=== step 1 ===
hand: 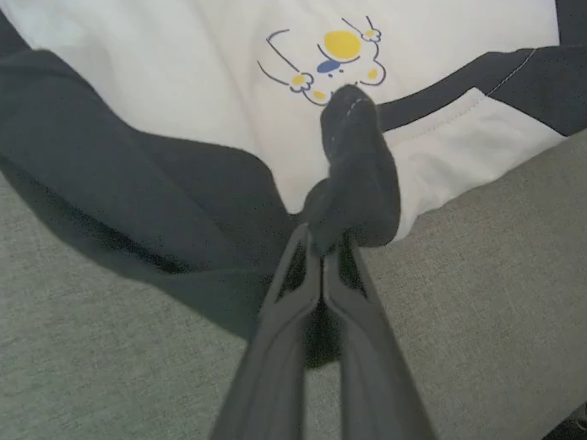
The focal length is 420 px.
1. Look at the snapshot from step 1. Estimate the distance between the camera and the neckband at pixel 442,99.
Roughly 23.0 cm.
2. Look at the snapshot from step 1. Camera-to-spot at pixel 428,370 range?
21.2 cm from the camera.
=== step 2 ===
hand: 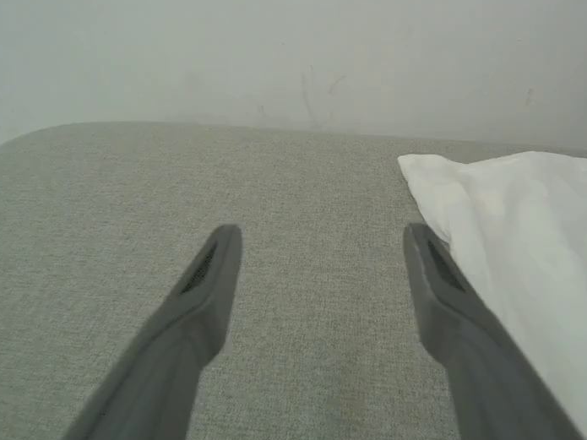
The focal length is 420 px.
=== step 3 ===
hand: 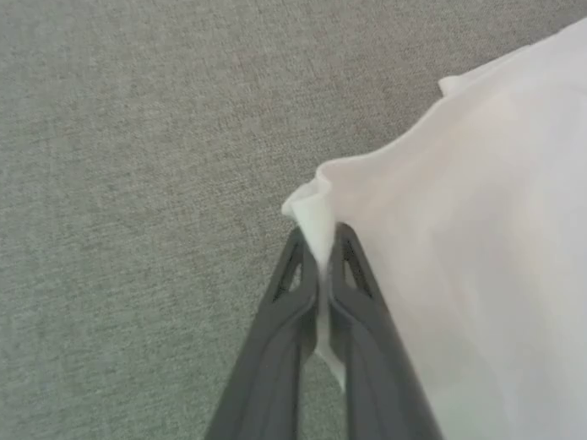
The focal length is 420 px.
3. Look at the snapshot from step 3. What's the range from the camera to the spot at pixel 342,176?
It's 13.9 cm away.
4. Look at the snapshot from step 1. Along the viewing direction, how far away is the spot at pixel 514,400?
The spot at pixel 514,400 sits about 23.0 cm away.
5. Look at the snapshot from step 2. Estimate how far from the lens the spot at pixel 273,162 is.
33.0 cm or so.
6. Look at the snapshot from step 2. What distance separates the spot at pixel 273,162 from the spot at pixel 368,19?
Looks like 21.6 cm.
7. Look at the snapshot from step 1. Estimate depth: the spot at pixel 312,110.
Approximately 23.0 cm.
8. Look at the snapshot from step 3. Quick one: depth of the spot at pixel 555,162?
The spot at pixel 555,162 sits about 14.6 cm away.
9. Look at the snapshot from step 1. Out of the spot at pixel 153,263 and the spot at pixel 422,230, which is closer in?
The spot at pixel 153,263 is closer.
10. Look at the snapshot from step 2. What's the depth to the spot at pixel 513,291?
It's about 20.5 cm away.
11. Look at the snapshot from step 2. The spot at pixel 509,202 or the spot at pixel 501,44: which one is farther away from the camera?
The spot at pixel 501,44, I'd say.
